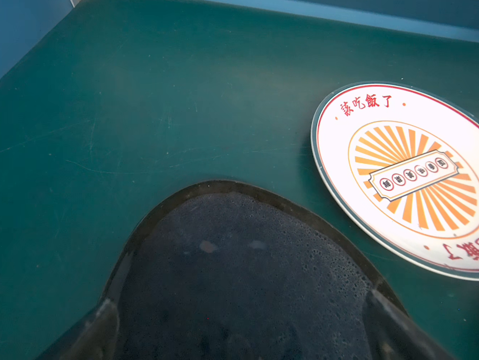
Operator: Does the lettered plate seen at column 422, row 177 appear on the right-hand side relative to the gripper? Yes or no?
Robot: yes
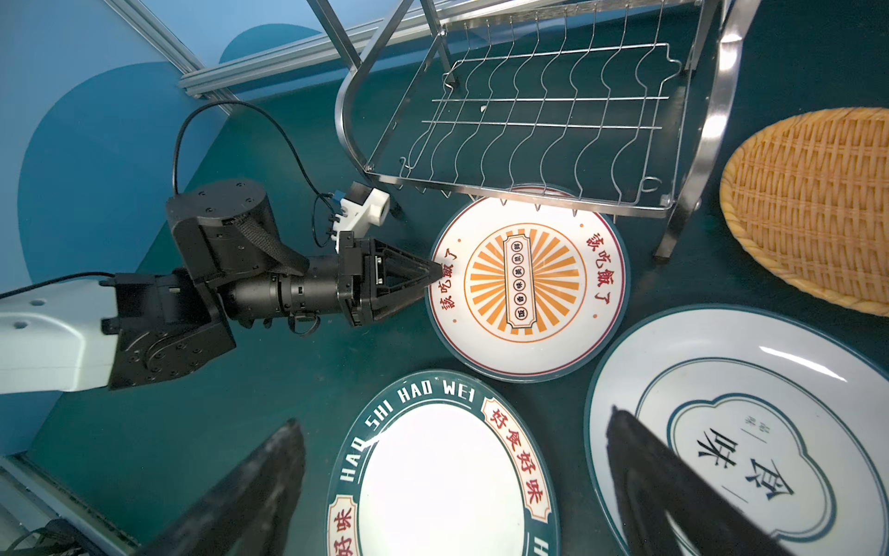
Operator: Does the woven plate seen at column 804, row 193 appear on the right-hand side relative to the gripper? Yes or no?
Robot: yes
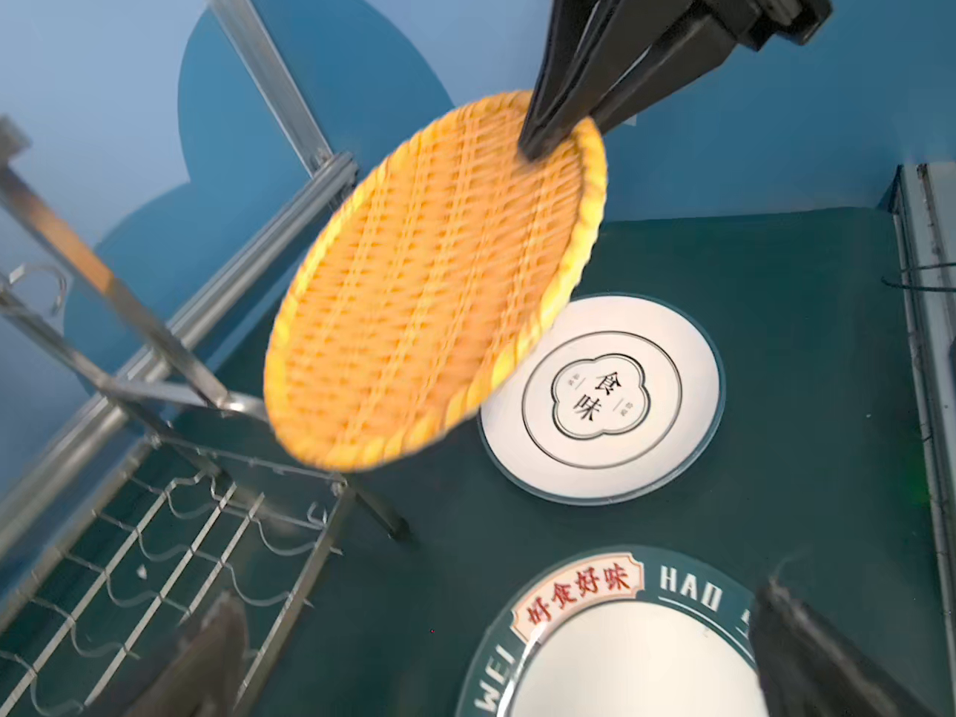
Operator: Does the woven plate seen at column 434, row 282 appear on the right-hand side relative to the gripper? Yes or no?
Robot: no
